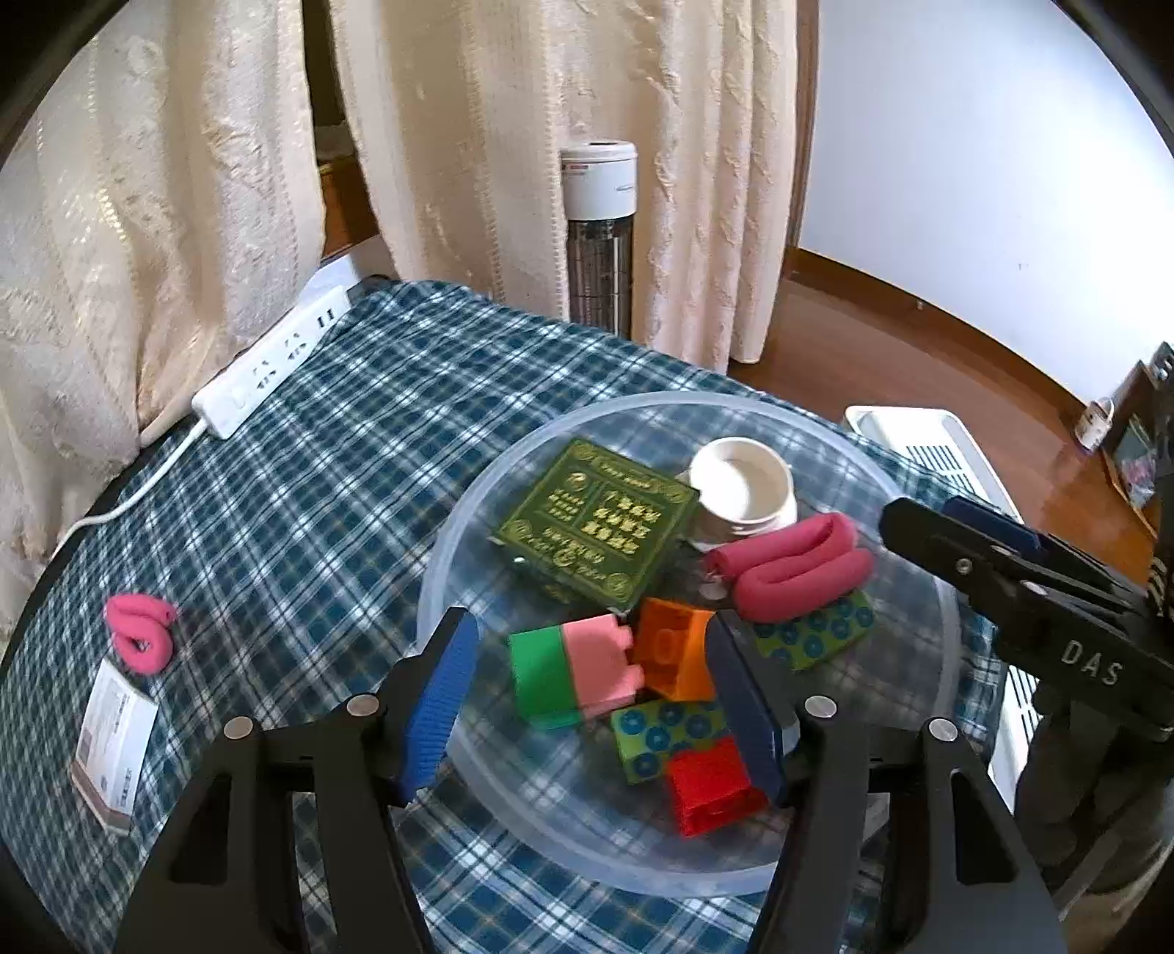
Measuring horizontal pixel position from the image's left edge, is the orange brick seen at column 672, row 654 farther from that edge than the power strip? yes
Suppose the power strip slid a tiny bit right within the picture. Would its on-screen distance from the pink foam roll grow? no
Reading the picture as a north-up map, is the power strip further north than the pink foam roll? yes
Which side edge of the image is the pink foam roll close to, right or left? right
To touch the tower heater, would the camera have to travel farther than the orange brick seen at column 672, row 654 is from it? yes
